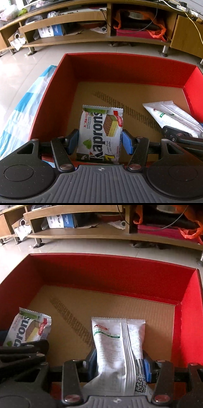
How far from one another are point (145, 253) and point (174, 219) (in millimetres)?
254

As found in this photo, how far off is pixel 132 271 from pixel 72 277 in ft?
0.333

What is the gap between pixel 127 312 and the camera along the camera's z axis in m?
0.216

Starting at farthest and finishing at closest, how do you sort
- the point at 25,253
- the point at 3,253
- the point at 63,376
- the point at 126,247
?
the point at 3,253, the point at 25,253, the point at 126,247, the point at 63,376

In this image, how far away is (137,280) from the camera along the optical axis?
21.4cm

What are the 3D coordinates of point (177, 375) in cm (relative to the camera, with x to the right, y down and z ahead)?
(4.6, 4.2, 7.8)

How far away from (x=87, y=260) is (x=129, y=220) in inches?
21.83

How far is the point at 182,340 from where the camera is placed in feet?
0.536

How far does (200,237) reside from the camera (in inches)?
21.61

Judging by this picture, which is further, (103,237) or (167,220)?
(103,237)

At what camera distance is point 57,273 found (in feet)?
0.835

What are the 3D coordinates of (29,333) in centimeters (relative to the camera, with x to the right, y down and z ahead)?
(-9.0, 3.2, 17.2)

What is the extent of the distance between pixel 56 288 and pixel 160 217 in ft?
1.988

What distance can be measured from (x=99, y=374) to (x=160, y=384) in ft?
0.191

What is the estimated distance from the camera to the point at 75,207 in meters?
0.638

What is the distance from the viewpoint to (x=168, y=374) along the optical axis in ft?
0.231

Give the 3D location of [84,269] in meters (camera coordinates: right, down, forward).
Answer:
(-0.026, -0.057, 0.229)

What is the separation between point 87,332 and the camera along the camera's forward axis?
0.205 m

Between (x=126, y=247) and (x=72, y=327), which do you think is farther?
(x=126, y=247)

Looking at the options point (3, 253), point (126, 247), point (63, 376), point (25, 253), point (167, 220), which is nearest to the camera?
point (63, 376)

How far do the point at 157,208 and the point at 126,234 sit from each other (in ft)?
0.686

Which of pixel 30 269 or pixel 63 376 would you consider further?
pixel 30 269

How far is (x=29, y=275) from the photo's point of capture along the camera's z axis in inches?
10.02
